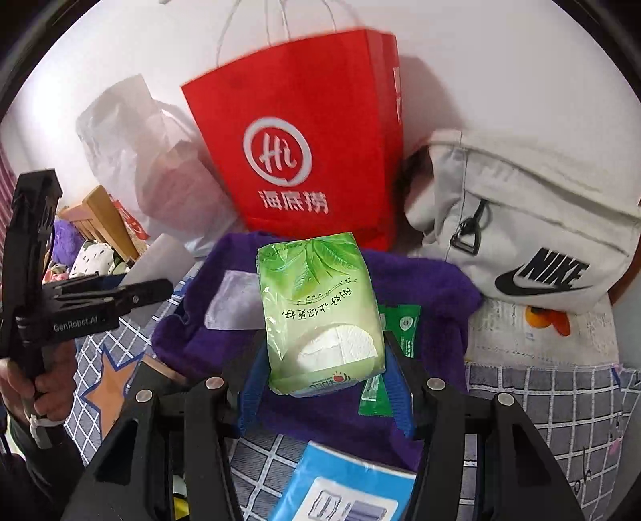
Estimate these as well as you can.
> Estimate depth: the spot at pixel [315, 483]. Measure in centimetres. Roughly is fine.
13 cm from the camera.
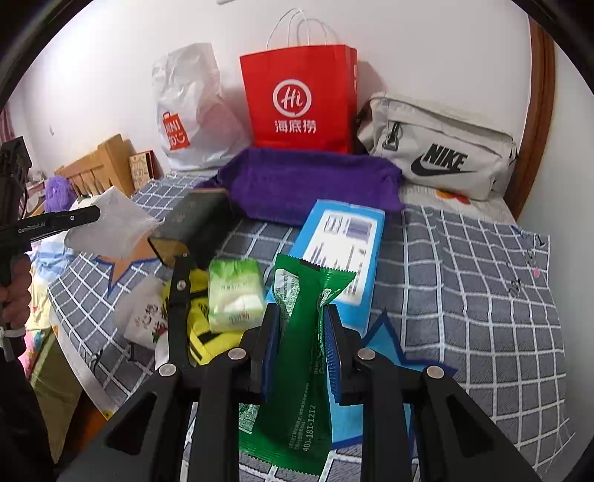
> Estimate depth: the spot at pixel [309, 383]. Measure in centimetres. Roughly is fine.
9 cm from the camera.
